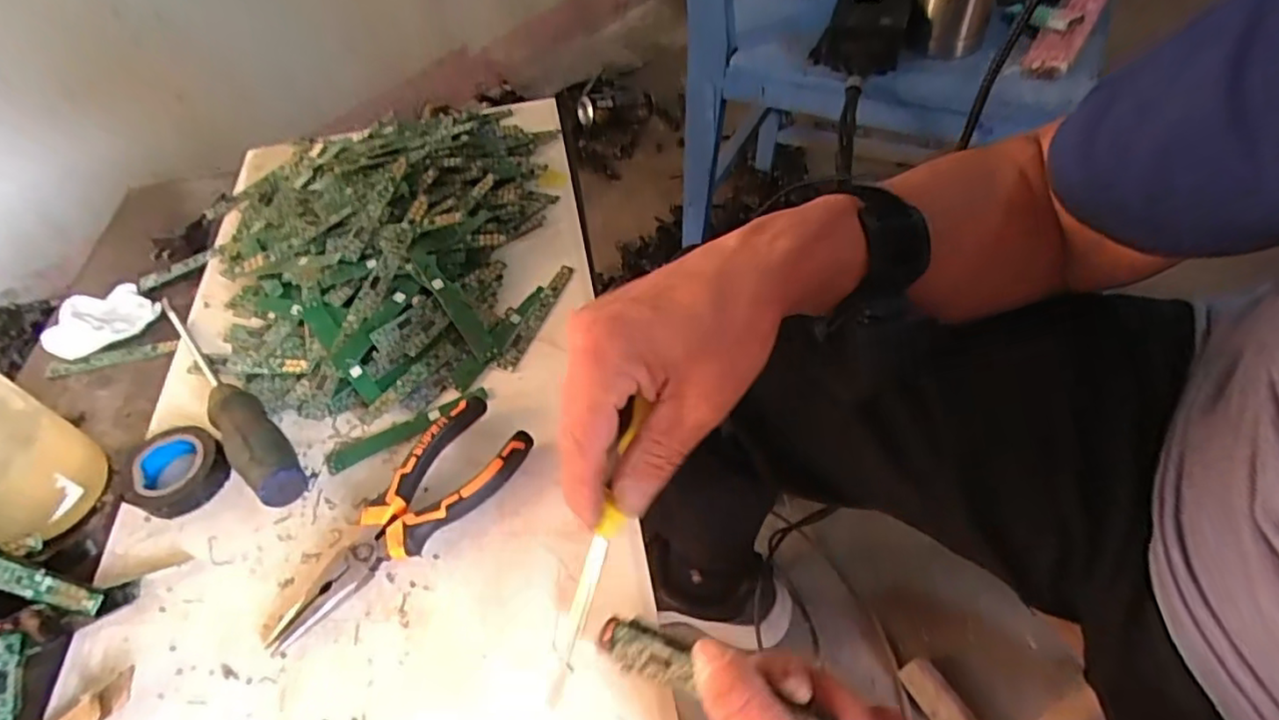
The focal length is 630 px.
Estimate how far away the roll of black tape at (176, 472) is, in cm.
37.2
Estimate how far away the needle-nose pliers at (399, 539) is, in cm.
34.0
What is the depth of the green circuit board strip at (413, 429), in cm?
39.1
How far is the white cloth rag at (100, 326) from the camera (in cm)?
47.6
